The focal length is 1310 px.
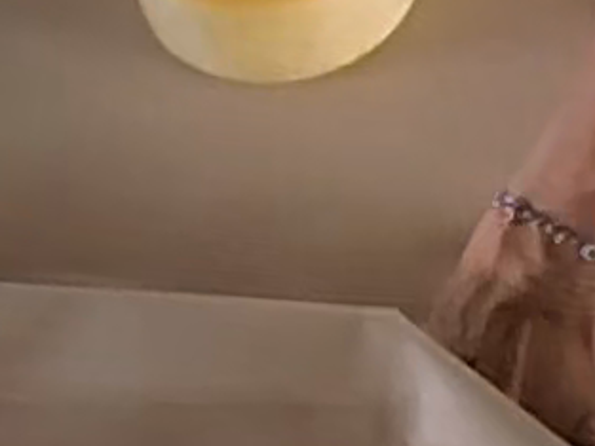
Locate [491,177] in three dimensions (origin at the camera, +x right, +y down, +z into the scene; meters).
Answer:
(0.086, -0.020, 0.573)

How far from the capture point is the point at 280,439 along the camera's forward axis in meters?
0.429

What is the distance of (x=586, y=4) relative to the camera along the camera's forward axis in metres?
0.581

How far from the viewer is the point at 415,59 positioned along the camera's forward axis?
0.580 meters

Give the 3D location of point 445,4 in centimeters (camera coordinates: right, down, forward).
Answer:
(6.7, -9.8, 58.4)

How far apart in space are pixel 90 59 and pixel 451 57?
6.43 inches

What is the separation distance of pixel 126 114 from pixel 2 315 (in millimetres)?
150

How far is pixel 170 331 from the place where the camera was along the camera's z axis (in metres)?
0.463

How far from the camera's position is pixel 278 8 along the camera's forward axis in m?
0.545

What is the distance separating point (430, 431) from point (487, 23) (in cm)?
23.3

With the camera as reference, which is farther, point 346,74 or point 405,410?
point 346,74

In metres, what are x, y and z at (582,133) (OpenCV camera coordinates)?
(0.099, -0.031, 0.446)

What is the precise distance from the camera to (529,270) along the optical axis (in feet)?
1.529

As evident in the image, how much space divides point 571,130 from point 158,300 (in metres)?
0.158

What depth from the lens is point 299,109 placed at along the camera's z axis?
582mm

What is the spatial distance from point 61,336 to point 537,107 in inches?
9.09

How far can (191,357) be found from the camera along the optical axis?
45.6cm

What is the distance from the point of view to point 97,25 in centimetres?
60.8
